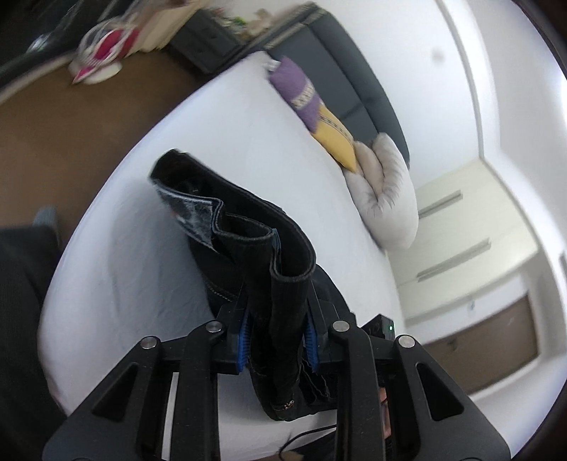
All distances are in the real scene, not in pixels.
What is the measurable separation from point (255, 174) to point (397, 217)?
107.6 cm

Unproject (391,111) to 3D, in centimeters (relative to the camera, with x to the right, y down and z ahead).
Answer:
(111.9, -117.1, 171.0)

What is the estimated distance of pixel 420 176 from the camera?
2.328m

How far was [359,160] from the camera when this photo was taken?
148.0cm

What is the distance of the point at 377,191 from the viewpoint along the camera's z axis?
1348 millimetres

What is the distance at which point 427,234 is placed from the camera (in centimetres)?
248.5

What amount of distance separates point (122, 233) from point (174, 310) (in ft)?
0.285

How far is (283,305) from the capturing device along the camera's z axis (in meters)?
0.074

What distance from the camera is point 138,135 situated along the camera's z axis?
77.2 centimetres

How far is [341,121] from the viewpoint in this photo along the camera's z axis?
1.844m

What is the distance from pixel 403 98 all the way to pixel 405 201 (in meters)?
1.279

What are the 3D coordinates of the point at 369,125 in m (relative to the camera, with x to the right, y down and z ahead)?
(0.907, -1.044, 1.868)

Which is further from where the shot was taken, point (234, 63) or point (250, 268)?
point (234, 63)

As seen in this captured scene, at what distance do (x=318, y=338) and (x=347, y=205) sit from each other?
1037 mm

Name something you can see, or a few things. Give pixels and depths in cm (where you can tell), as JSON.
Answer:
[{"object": "black denim pants", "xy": [248, 245]}, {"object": "white-sheeted bed", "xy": [142, 177], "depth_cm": 20.4}]

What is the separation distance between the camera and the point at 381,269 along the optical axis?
119.1cm

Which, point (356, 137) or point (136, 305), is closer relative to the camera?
point (136, 305)

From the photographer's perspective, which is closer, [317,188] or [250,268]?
[250,268]
